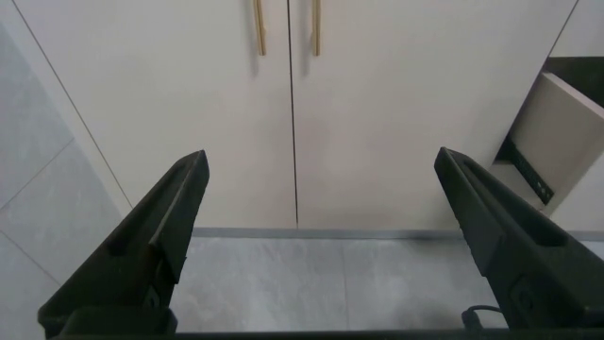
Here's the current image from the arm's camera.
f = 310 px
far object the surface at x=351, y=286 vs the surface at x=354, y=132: The surface at x=351, y=286
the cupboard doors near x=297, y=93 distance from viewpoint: 528mm
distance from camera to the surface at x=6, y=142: 459mm
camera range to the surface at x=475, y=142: 586mm
